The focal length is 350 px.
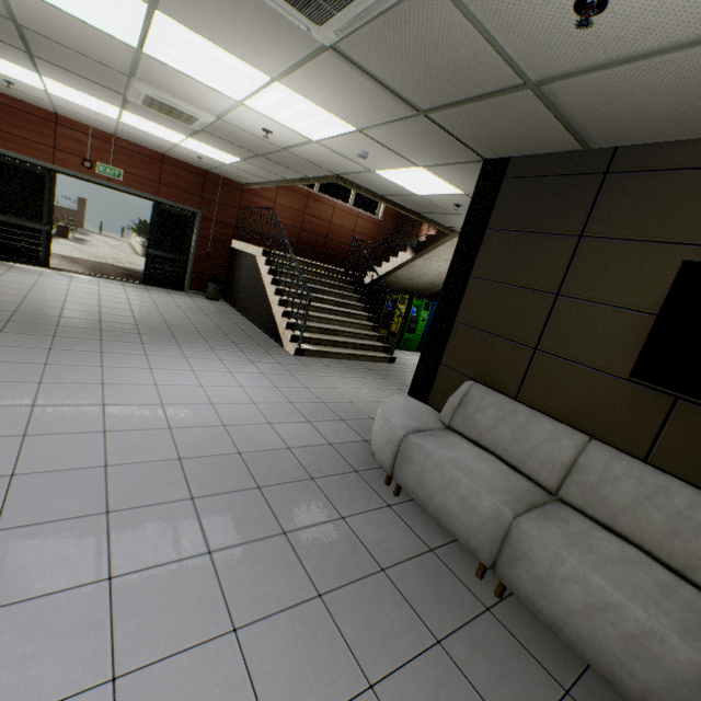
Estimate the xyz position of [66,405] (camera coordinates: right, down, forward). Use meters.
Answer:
(-2.57, 0.50, 3.17)

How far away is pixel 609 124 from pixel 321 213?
383 inches

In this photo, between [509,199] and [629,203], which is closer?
[629,203]

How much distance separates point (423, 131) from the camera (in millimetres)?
3439

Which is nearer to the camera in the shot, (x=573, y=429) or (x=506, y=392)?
(x=573, y=429)

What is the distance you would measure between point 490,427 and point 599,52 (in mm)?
2622

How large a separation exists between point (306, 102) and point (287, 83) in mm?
312

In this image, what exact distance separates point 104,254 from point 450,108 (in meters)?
18.9

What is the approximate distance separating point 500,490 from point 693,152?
2.70m

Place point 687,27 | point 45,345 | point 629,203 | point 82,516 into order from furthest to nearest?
point 45,345 → point 629,203 → point 82,516 → point 687,27

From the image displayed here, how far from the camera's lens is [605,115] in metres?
2.41

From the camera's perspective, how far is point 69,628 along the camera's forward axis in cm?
156

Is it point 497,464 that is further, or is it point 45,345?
point 45,345

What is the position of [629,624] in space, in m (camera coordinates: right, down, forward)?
(1.42, 1.40, 1.79)

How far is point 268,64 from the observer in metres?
2.97

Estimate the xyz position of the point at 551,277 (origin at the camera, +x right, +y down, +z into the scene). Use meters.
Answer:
(1.77, -0.64, 3.08)

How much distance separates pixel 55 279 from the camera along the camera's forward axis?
7.36 metres

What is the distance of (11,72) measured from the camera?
533 cm

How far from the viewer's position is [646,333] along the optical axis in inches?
99.7

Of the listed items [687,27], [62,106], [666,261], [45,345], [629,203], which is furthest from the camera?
[62,106]

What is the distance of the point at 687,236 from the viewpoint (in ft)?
7.88

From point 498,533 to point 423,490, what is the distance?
66cm

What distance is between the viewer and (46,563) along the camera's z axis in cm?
180
